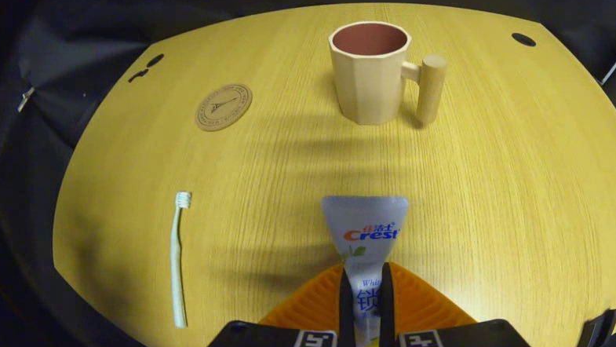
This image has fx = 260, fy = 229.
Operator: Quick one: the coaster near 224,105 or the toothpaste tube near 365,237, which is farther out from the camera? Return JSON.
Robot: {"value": "coaster"}
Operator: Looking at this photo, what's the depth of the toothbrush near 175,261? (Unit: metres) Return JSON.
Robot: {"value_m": 0.235}
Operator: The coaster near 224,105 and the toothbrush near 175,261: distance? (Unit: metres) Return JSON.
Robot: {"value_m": 0.237}
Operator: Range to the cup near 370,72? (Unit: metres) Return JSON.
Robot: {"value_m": 0.196}
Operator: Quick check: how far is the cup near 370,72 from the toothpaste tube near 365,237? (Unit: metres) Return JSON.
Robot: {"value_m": 0.153}
